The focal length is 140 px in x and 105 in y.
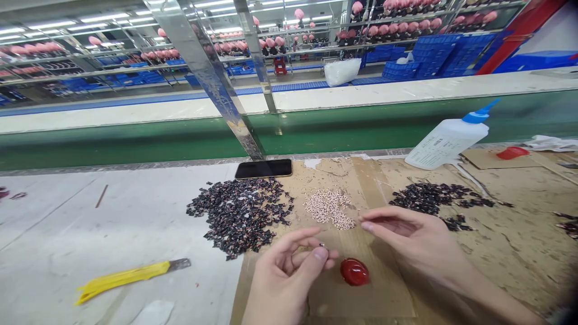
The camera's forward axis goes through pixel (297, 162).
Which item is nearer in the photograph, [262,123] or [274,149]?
[274,149]

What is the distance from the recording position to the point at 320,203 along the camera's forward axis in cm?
31.4

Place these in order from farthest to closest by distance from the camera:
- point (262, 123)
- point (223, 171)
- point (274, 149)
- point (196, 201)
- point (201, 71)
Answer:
point (262, 123) > point (274, 149) > point (223, 171) > point (196, 201) > point (201, 71)

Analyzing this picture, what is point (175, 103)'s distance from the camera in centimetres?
96.9

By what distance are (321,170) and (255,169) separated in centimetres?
20.6

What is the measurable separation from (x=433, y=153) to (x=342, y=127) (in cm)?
31.5

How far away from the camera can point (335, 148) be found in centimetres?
47.4

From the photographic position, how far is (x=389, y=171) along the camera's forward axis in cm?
36.8

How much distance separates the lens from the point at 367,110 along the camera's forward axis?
2.098ft

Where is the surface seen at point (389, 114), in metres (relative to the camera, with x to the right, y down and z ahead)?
(0.396, -0.276, 0.602)

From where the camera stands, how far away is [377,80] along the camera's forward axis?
3093mm

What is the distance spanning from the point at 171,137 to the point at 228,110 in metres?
0.61

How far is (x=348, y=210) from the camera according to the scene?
0.30m

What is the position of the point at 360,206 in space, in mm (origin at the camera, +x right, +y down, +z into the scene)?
(138, 127, 306)

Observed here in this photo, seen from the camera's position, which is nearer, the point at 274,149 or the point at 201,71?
the point at 201,71

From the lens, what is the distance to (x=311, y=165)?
40.4cm

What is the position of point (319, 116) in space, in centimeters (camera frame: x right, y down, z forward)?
(10.3, -28.2, 64.5)

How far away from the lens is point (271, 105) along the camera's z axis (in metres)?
0.68

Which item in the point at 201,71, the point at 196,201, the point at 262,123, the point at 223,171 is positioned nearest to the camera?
the point at 201,71

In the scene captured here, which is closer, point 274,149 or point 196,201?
point 196,201

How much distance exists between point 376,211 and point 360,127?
0.46m

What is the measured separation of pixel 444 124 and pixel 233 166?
1.740 feet

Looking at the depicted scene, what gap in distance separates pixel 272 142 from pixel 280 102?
1.475ft
